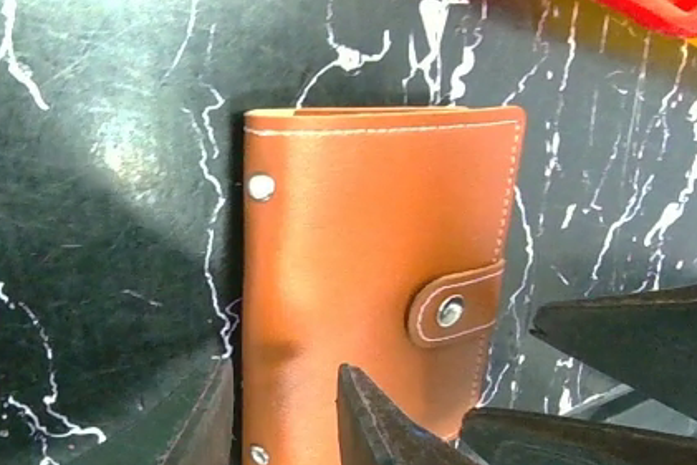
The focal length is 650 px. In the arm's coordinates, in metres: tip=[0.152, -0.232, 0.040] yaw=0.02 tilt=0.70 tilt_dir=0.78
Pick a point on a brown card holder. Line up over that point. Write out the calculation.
Brown card holder: at (378, 210)
Going straight down, the gripper lands at: (248, 349)
Gap right in the image ≈ 0.032 m
Gap up in the image ≈ 0.033 m
Image right, in the arm's axes = (cos(yaw), sin(yaw)) = (cos(0.02), sin(0.02)) = (1.000, 0.020)
Image up, in the arm's axes = (-sin(yaw), cos(yaw)) = (-0.020, 1.000)
Move = gap right × image right + gap up × image up = 0.032 × (1.000, 0.020) + 0.033 × (-0.020, 1.000) = (0.031, 0.034) m
New position = tip + move = (0.152, -0.232) + (0.031, 0.034) = (0.183, -0.198) m
Distance to move = √(0.031² + 0.034²) = 0.046 m
Lined up before moving (within 0.02 m)? 0.046 ≥ 0.02, so no
